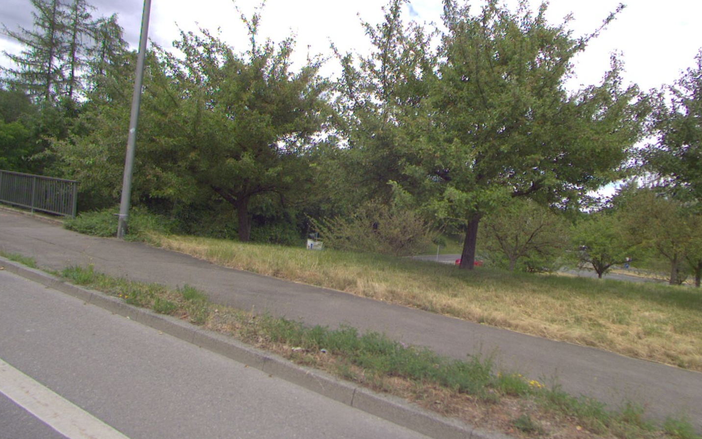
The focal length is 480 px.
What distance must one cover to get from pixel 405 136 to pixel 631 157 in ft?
20.0

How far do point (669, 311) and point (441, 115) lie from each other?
580cm

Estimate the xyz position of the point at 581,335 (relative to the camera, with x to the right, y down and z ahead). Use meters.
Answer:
(3.30, 1.60, 6.73)

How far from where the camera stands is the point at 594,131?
10.5 metres

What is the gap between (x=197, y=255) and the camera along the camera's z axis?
1029 cm

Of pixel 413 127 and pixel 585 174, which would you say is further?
pixel 585 174

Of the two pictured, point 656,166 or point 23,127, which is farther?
point 23,127

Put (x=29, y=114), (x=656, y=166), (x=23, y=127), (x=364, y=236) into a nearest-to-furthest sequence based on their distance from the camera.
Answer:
(x=656, y=166), (x=364, y=236), (x=23, y=127), (x=29, y=114)

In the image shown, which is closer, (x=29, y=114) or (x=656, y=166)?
(x=656, y=166)

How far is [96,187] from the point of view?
15134mm

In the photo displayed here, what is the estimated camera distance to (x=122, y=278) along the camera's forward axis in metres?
7.14

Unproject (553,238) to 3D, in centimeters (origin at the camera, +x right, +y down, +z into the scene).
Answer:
(978, 86, 2273)

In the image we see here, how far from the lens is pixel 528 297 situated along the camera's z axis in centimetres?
905

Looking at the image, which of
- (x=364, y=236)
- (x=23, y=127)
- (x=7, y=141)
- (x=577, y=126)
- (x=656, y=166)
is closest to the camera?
(x=577, y=126)

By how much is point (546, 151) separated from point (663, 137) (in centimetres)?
237

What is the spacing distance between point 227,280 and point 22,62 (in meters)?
36.7

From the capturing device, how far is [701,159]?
842cm

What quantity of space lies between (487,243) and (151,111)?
54.3ft

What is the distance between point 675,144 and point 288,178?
9386 millimetres

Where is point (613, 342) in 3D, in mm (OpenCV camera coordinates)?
(3695, 1667, 6584)

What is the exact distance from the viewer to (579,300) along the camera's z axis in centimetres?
935

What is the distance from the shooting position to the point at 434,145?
29.8 feet

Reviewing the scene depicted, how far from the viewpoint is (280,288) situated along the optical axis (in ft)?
26.2
